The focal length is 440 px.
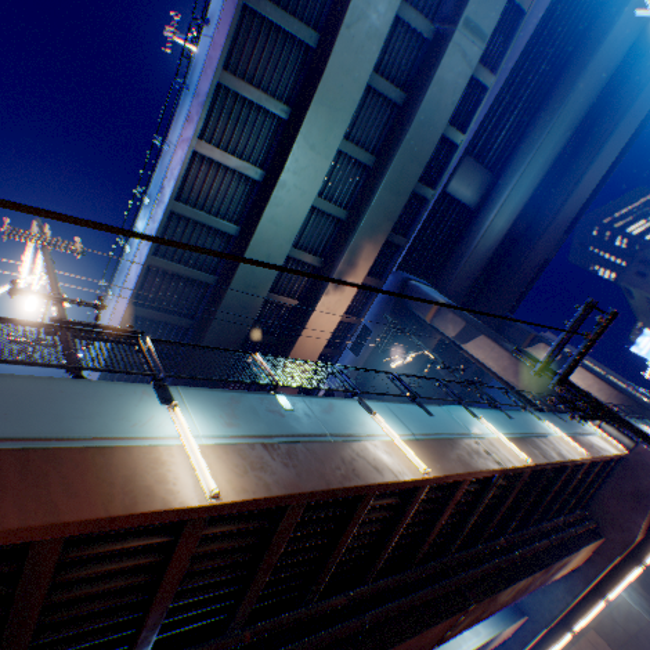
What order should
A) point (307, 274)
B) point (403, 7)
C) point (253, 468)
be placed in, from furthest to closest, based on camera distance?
point (403, 7) > point (253, 468) > point (307, 274)

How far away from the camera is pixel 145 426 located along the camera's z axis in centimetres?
636

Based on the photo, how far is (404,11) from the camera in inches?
768

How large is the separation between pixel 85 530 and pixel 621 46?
36.4 m

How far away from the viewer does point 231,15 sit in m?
16.6

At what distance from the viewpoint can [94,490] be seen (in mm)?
5058

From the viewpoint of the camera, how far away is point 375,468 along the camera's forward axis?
8435 mm

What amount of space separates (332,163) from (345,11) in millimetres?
6126

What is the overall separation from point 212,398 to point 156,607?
3.22 metres

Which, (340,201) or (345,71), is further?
(340,201)

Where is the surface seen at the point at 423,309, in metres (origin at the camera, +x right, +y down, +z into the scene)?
(6.24, -0.96, 28.26)

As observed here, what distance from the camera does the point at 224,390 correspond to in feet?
27.0

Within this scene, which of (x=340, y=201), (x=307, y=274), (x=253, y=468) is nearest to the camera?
(x=307, y=274)

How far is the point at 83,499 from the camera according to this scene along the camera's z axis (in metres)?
4.88

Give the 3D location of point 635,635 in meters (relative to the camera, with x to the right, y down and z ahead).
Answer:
(18.16, 18.22, 25.54)

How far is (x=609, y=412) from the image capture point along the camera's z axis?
318 inches

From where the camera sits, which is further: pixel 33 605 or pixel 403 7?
pixel 403 7

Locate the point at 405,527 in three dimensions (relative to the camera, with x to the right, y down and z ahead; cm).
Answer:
(195, 493, 1057)

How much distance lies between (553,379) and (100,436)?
8.08 metres

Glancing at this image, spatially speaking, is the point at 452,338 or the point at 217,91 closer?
the point at 217,91

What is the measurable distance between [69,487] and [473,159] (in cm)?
2912

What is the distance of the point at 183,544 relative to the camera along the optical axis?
19.1ft

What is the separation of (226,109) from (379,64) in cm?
751
